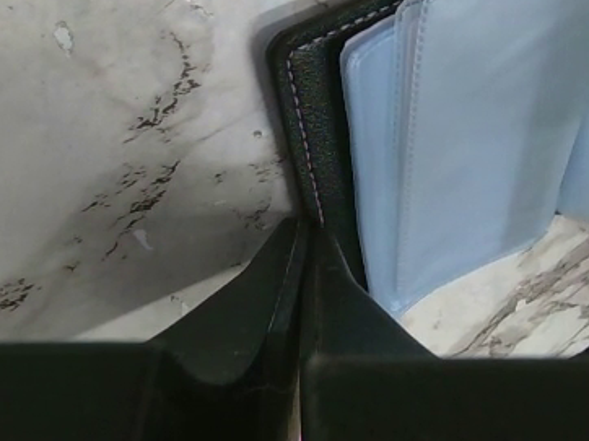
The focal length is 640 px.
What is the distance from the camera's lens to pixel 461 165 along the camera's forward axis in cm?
14.8

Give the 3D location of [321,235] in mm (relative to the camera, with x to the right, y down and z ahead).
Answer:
(6, 3, 134)

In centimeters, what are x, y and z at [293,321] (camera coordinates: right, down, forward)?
(0.0, 1.4, 9.2)

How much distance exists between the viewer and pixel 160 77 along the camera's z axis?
0.110m

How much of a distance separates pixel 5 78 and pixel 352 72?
5.8cm

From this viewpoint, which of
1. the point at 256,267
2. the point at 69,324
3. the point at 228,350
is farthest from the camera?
the point at 69,324

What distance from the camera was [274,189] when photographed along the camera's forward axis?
0.141m

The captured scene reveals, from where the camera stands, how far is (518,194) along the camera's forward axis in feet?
0.545

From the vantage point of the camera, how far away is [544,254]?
9.00 inches

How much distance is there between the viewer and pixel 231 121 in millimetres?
124

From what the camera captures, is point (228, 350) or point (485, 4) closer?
point (228, 350)

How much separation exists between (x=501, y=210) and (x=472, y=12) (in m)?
0.065

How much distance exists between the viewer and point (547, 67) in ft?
0.453

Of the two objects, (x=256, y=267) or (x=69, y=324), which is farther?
(x=69, y=324)

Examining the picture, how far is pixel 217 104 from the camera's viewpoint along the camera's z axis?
0.392 ft

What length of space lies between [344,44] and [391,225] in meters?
0.050

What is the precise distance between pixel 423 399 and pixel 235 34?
0.302ft

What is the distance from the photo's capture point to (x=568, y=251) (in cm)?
23.8

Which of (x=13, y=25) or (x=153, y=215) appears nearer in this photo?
(x=13, y=25)

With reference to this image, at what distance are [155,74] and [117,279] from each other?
46 millimetres

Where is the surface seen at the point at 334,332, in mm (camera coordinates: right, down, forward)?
(5, 15, 85)

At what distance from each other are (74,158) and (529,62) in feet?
0.314

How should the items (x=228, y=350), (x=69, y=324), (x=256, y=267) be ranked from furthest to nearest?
(x=69, y=324) → (x=256, y=267) → (x=228, y=350)
